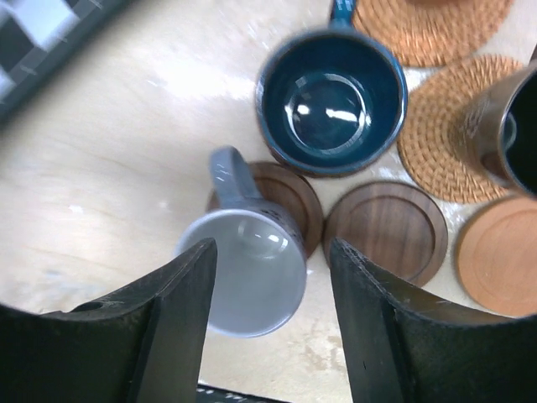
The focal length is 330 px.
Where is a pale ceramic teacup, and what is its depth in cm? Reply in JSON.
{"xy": [260, 283], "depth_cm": 20.1}
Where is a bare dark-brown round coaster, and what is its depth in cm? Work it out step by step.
Pixel: (388, 220)
Edge pixels: (331, 212), (447, 244)
Apparent size = √((447 - 331)² + (244 - 212)²) = 120 px
Physical size ≈ 8.5 cm
Depth = focal length × physical size / apparent size = 330 × 8.5 / 120 = 23.4 cm
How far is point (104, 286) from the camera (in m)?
0.28
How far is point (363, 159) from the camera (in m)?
0.17
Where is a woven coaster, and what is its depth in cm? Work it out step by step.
Pixel: (431, 138)
Edge pixels: (447, 200), (466, 59)
Apparent size = √((466 - 447)² + (200 - 59)²) = 142 px
Physical size ≈ 9.3 cm
Depth = focal length × physical size / apparent size = 330 × 9.3 / 142 = 21.6 cm
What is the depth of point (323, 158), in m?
0.22
